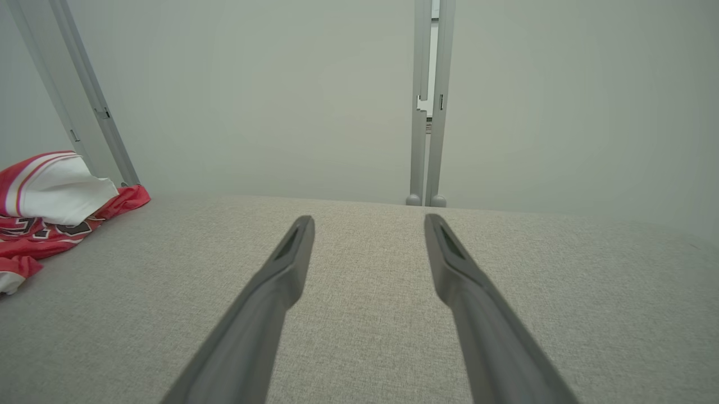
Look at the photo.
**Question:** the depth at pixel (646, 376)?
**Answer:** 19.3 centimeters

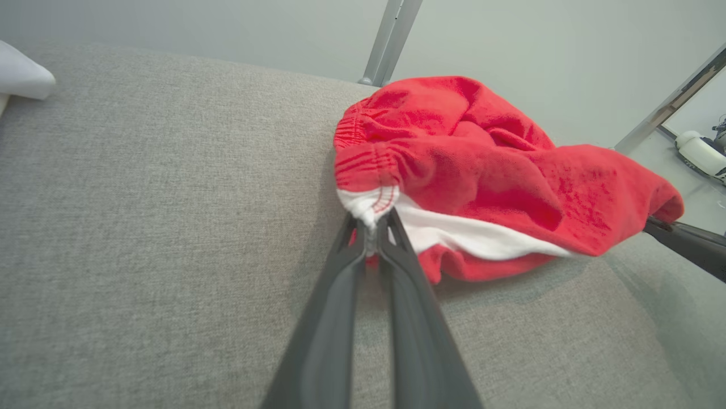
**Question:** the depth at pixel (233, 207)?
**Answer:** 16.3 centimeters

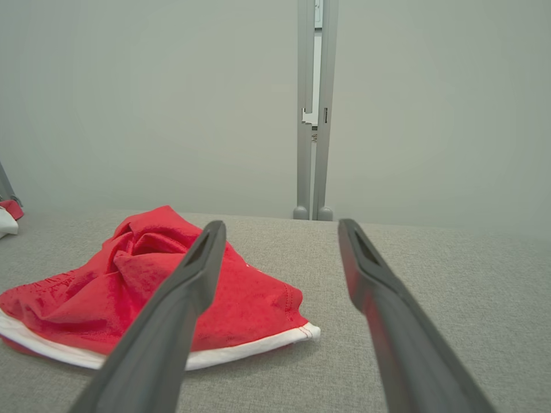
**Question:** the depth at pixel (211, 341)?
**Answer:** 21.5 centimeters

